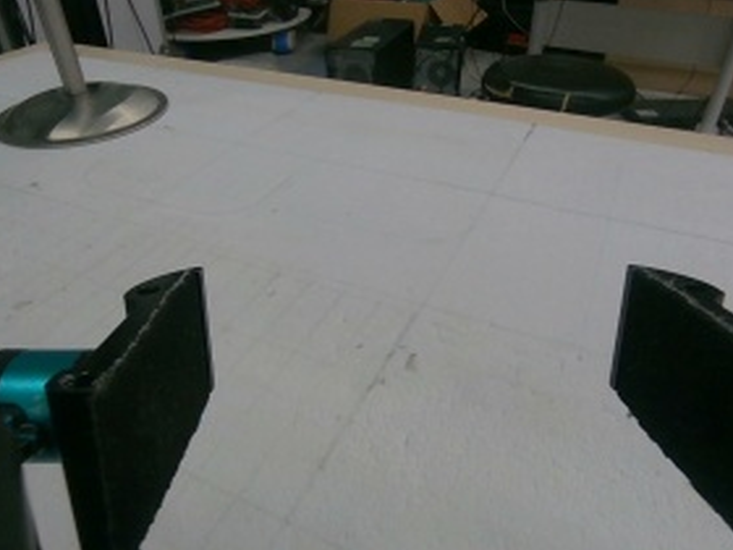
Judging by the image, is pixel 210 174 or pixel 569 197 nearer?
pixel 569 197

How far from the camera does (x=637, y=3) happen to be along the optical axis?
2.16m

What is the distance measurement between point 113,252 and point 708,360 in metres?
0.31

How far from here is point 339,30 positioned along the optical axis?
2.78m

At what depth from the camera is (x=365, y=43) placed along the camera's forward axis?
1787mm

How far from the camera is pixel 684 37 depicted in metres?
1.77

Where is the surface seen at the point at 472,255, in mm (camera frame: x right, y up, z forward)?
(59, 11, 317)

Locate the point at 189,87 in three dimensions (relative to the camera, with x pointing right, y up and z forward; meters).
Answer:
(-0.173, 0.183, 0.554)

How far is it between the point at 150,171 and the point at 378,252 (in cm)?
19.4

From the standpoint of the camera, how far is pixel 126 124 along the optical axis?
0.47 m

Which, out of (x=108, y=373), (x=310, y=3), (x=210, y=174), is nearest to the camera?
(x=108, y=373)

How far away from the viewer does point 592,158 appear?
41.4 cm

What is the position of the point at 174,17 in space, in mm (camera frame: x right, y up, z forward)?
(-980, 1313, 2874)

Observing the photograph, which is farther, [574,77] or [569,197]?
[574,77]

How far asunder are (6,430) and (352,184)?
33.5cm

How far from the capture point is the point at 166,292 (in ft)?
0.29

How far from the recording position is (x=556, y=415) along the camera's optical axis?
0.744 feet

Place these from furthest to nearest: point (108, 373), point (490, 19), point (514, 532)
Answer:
point (490, 19) → point (514, 532) → point (108, 373)

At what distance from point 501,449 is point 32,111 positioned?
18.97 inches

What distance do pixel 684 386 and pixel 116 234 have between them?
32.2cm

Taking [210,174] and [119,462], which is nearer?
[119,462]

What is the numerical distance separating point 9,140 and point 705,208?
20.12 inches

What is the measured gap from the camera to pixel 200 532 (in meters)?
0.19
